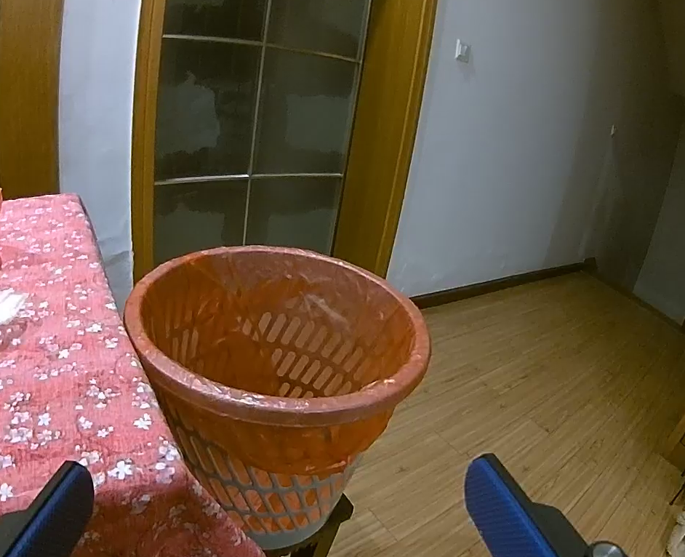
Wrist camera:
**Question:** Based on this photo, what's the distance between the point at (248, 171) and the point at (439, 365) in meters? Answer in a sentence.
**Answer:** The estimated distance from the point at (439, 365) to the point at (248, 171) is 1.07 metres.

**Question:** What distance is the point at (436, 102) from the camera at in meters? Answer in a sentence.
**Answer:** From the viewpoint of this photo, the point at (436, 102) is 1.70 metres away.

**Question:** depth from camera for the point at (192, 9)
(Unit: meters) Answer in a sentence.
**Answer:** As far as I can tell, the point at (192, 9) is 1.23 metres from the camera.

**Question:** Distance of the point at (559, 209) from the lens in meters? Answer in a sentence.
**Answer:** The point at (559, 209) has a depth from the camera of 2.78 metres.

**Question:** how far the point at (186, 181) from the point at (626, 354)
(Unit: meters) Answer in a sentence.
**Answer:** The point at (186, 181) and the point at (626, 354) sit about 2.53 metres from each other.

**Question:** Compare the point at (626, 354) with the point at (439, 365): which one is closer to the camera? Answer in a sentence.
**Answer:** Looking at the point at (626, 354) and the point at (439, 365), what sits nearer the lens is the point at (439, 365).

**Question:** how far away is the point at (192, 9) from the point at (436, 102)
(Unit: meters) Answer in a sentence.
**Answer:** The straight-line distance between the point at (436, 102) and the point at (192, 9) is 0.98 metres.

